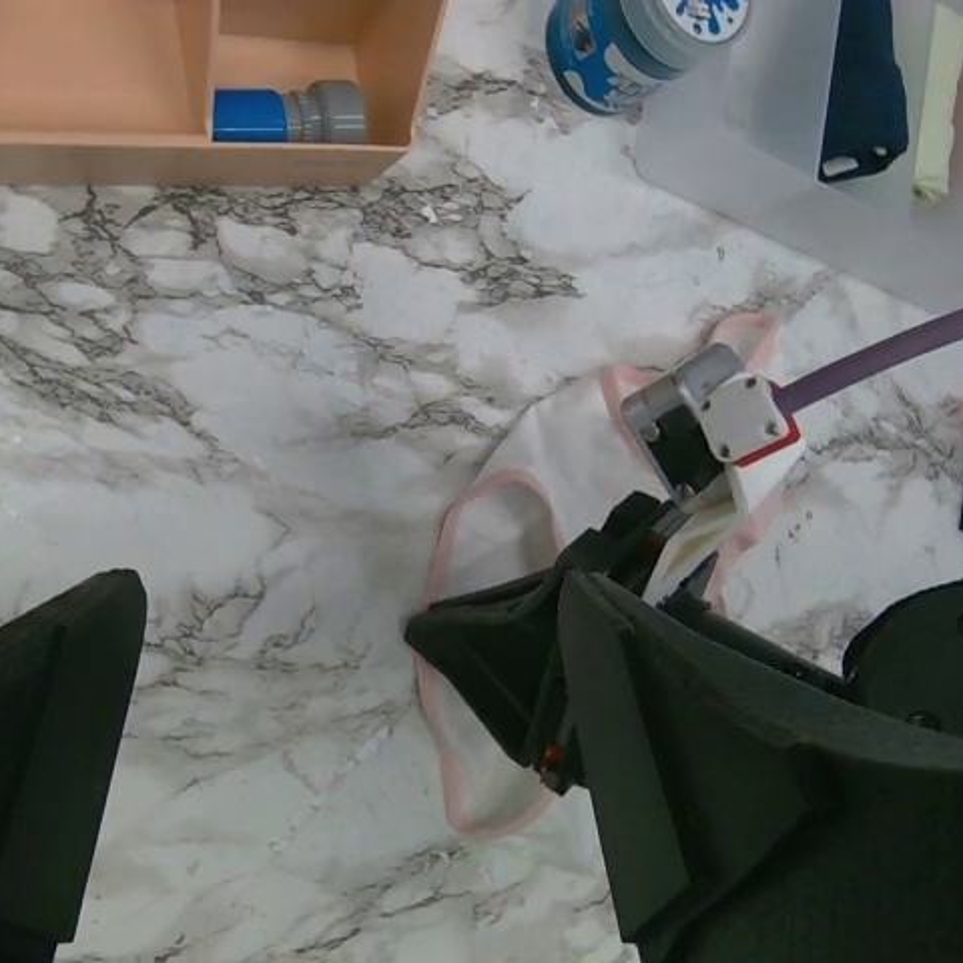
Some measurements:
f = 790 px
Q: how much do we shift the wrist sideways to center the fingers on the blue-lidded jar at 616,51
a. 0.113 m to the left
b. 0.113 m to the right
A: b
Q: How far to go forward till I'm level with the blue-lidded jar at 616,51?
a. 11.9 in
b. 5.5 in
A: a
